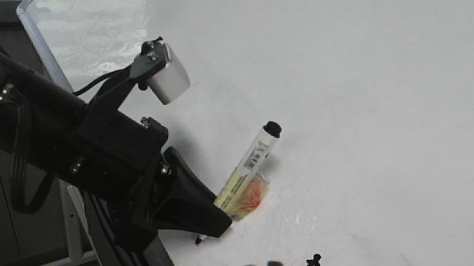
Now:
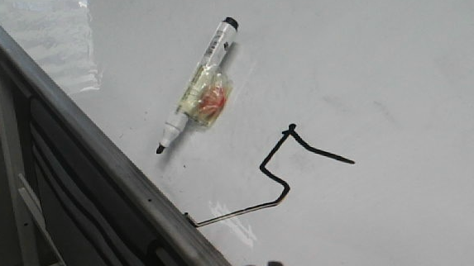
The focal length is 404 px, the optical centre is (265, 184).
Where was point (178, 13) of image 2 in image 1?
[222, 95]
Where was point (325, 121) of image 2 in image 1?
[350, 261]
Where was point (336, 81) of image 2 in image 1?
[365, 220]
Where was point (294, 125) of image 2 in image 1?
[318, 256]
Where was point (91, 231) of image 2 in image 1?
[127, 263]
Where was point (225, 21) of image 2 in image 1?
[267, 127]
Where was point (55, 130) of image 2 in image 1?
hidden
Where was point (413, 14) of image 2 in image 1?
[453, 166]
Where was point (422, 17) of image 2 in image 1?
[462, 173]
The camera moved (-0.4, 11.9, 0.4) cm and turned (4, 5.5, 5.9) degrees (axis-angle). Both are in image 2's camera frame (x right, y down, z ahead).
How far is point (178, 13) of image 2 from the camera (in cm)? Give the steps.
In image 1: (222, 95)
Lens distortion: small
With the camera's turn undone = (222, 95) rotated by (-4, -5.5, -5.9) degrees = (176, 130)
Parallax in y = 130 - 13 = 117 px
Pixels from centre = 130 - 184 = -54 px
Depth = (focal length * move down - pixels from centre * move ahead) / parallax = (404 * 11.9 - (-54) * 0.4) / 117 = (4807.6 - (-21.6)) / 117 = 4829.2 / 117 = 41.3 cm
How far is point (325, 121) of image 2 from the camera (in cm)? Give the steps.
In image 1: (350, 261)
Lens distortion: small
With the camera's turn undone = (350, 261) rotated by (-4, -5.5, -5.9) degrees = (320, 282)
Parallax in y = 282 - 121 = 161 px
Pixels from centre = 282 - 184 = 98 px
Depth = (focal length * move down - pixels from centre * move ahead) / parallax = (404 * 11.9 - 98 * 0.4) / 161 = (4807.6 - 39.2) / 161 = 4768.4 / 161 = 29.6 cm
